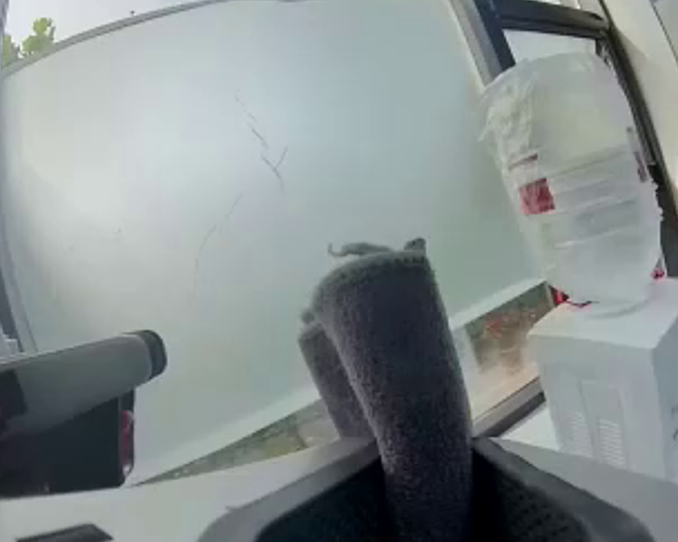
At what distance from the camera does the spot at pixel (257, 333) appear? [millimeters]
928 mm
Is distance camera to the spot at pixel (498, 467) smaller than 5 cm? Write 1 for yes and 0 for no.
0
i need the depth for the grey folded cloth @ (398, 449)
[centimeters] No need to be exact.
8 cm
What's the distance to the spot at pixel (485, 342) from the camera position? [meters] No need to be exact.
1.13 m
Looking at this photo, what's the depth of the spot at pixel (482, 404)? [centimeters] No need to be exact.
109 cm
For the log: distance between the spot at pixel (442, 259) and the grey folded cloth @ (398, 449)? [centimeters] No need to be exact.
102 cm
